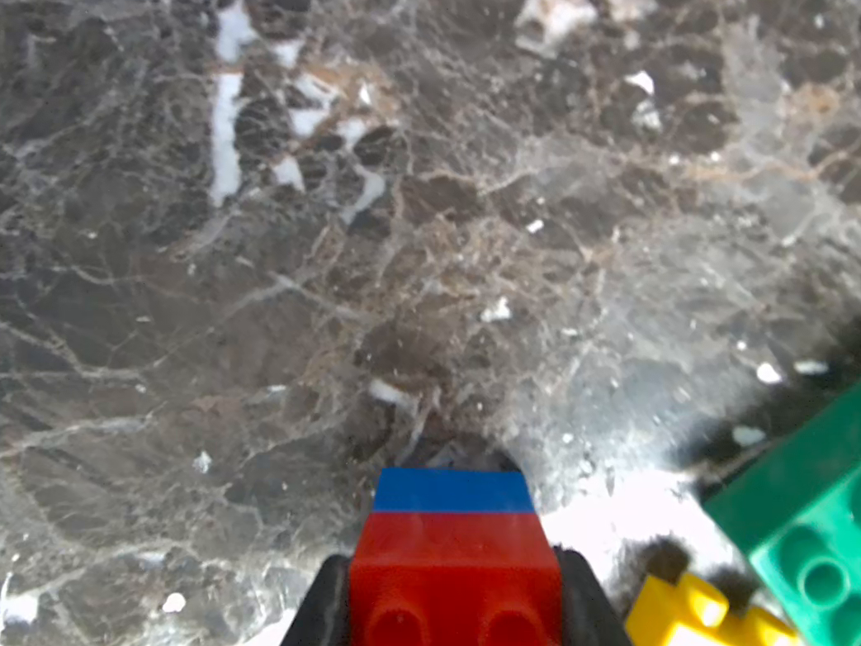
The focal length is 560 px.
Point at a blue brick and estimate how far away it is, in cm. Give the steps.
Pixel: (435, 491)
Endpoints: (377, 490), (528, 492)
Size in pixels = sqrt((528 - 377)**2 + (492 - 490)**2) = 151 px
True size ~ 3.0 cm
Distance from the camera = focal length * true size / size in pixels = 560 * 3.0 / 151 = 11.1 cm
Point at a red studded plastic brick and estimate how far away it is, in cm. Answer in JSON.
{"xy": [451, 577], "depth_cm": 8.0}
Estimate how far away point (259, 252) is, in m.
0.119
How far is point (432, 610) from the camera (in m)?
0.079
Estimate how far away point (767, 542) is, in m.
0.103
